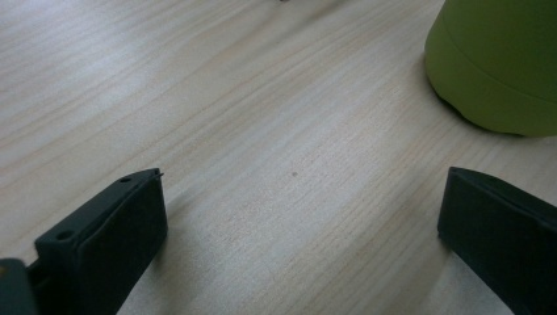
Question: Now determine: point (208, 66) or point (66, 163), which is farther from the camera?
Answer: point (208, 66)

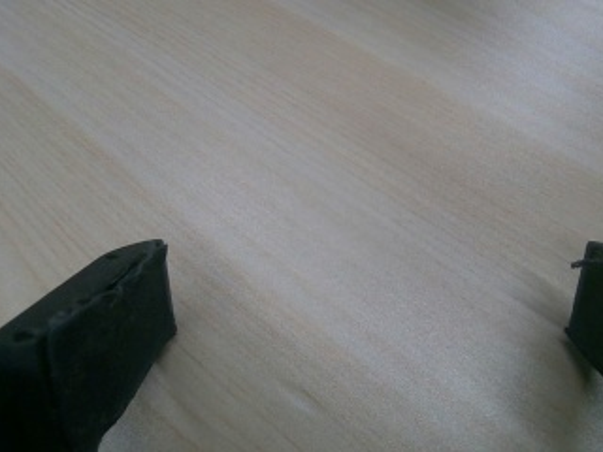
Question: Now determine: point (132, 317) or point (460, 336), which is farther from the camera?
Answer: point (460, 336)

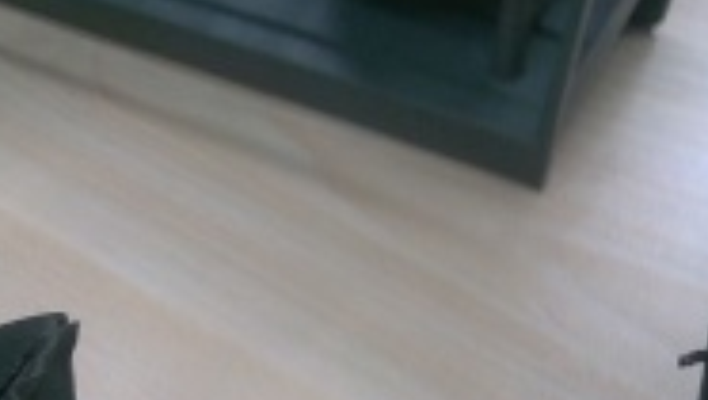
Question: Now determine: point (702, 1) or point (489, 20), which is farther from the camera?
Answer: point (702, 1)

